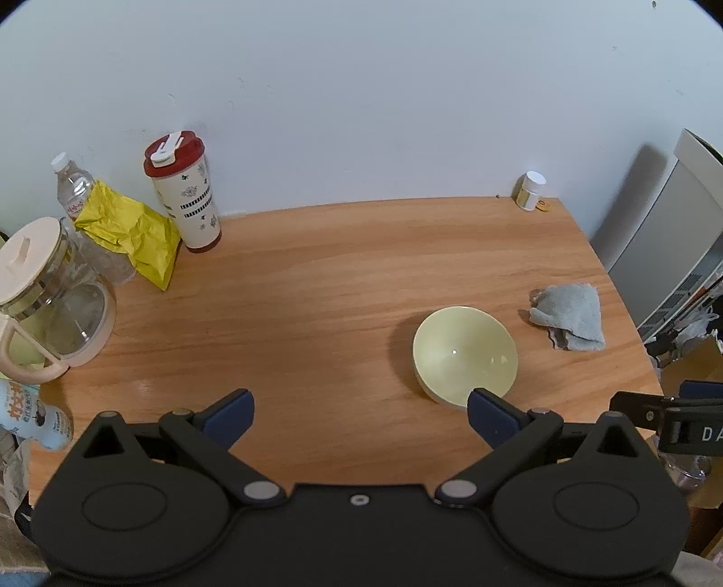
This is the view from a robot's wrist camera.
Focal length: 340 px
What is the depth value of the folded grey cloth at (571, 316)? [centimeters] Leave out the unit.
38.2

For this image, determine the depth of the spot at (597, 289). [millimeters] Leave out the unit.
471

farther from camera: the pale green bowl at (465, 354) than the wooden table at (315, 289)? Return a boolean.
false

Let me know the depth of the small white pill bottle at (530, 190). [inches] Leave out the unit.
20.9

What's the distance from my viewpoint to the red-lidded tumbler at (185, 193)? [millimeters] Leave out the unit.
387

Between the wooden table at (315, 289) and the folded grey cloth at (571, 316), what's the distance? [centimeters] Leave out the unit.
34.3

